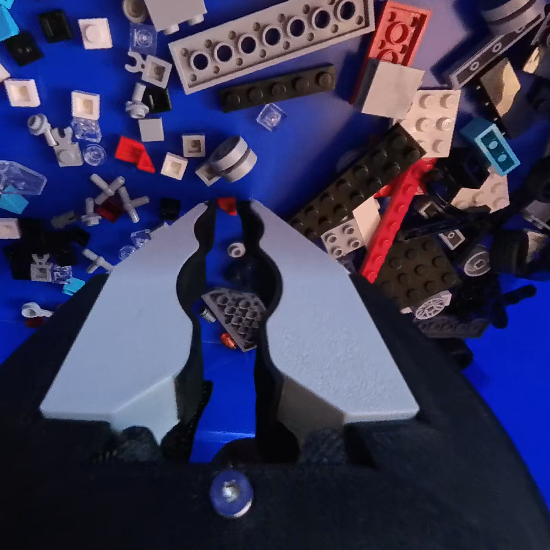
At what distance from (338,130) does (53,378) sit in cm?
12.5

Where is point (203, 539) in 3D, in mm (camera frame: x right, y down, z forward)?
(-9, 33, 49)

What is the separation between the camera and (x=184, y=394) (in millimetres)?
73

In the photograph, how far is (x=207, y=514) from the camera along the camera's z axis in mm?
51

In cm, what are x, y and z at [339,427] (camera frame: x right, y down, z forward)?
(1.1, 2.6, 6.8)

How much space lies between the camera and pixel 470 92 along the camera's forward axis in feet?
0.471

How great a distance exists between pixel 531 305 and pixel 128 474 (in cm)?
21.6

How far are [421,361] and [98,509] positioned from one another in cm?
6.3

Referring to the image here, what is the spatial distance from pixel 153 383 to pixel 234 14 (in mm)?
111

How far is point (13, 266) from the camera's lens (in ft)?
0.471

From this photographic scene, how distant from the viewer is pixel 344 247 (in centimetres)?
16.6

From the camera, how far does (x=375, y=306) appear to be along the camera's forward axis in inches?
3.63

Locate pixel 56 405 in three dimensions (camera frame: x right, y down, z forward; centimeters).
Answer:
(-3.8, 2.3, 6.3)

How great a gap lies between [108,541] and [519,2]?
161 mm

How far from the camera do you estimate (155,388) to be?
0.068 m

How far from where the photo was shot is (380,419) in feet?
0.229

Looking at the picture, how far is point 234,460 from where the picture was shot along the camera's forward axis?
148 mm
